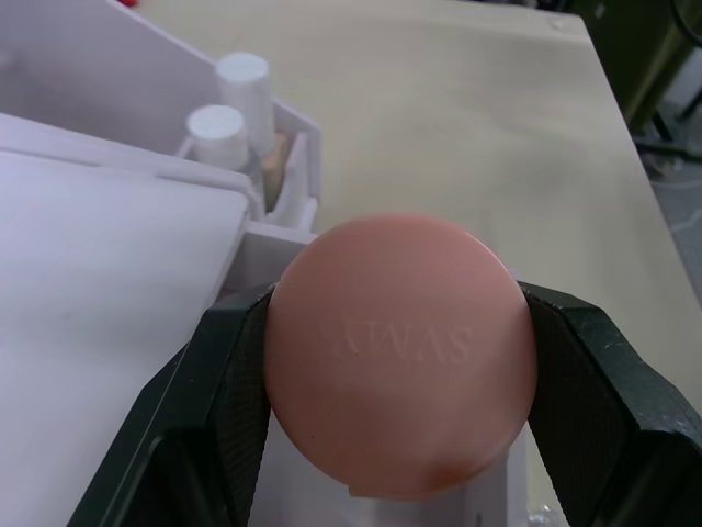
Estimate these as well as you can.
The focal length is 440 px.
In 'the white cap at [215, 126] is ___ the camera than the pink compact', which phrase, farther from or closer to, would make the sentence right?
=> Farther from.
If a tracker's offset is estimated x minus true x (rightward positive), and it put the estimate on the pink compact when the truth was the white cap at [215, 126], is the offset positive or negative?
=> Positive.
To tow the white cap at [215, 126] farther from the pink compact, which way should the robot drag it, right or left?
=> Left.
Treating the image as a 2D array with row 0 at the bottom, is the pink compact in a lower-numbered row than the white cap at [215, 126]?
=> Yes.
